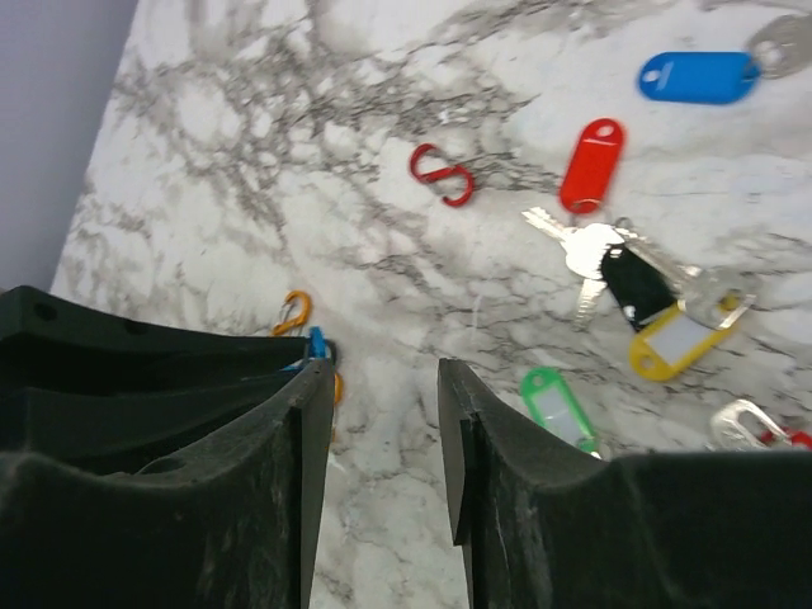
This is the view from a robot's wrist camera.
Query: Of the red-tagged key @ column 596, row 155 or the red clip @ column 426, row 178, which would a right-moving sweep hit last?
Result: The red-tagged key.
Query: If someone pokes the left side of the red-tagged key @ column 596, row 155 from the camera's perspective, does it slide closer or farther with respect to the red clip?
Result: Farther.
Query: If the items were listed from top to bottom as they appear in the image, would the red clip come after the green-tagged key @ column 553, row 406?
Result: No.
